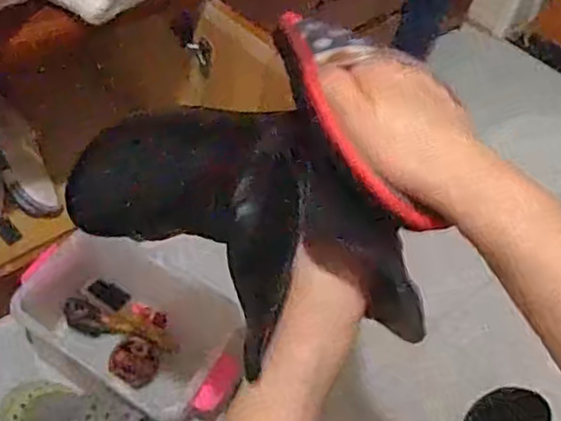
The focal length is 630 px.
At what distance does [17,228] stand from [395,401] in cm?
62.0

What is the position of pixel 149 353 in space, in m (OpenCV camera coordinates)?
(-0.196, 0.207, 0.961)

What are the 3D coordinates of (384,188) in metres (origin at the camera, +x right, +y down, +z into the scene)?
(0.051, -0.013, 0.332)

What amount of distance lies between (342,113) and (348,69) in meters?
0.039

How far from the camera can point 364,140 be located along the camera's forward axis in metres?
0.341

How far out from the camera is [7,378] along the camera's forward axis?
0.946 m

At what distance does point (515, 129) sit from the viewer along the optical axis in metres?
1.691

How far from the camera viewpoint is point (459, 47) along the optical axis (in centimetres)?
166.3

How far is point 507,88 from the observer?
5.465ft

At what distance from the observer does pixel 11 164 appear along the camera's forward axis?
936 mm

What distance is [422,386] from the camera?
1009 mm

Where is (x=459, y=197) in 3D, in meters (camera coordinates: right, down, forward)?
(0.086, -0.009, 0.328)

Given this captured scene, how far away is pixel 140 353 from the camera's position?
95.9 centimetres

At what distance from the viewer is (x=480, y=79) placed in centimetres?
168.0
